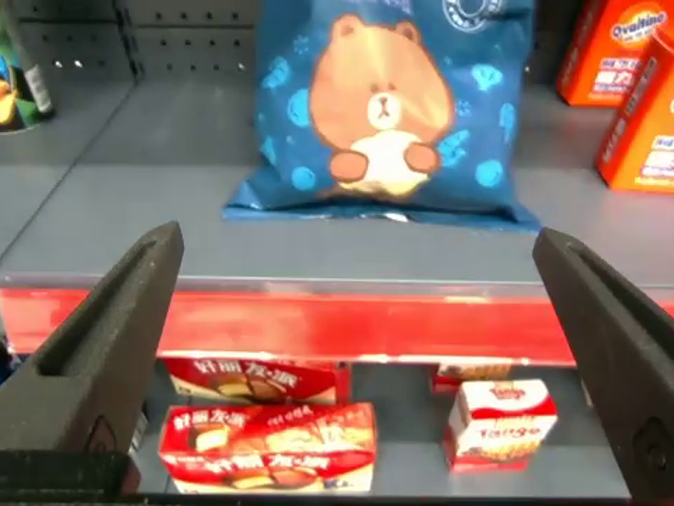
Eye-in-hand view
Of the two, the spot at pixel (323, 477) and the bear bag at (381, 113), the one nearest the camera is the bear bag at (381, 113).
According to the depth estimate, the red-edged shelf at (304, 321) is 265 mm from the camera.
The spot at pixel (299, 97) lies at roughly 261 mm from the camera.
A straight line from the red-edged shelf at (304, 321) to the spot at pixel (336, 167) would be 91 mm long.
